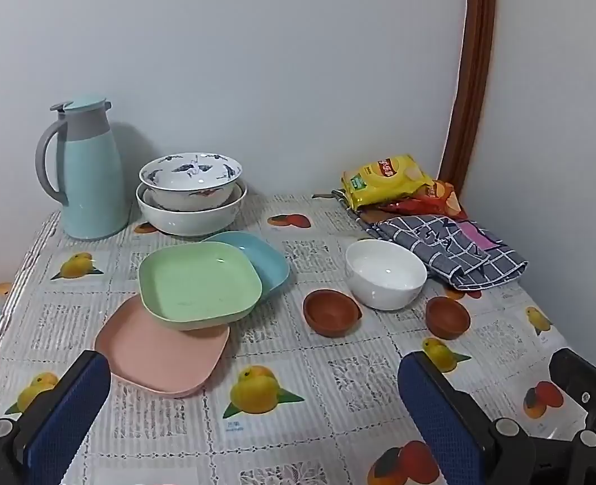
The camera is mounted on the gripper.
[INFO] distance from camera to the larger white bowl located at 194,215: 50.2 cm
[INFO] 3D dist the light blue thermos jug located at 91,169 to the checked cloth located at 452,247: 63.6 cm
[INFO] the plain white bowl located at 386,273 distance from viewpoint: 51.7 cm
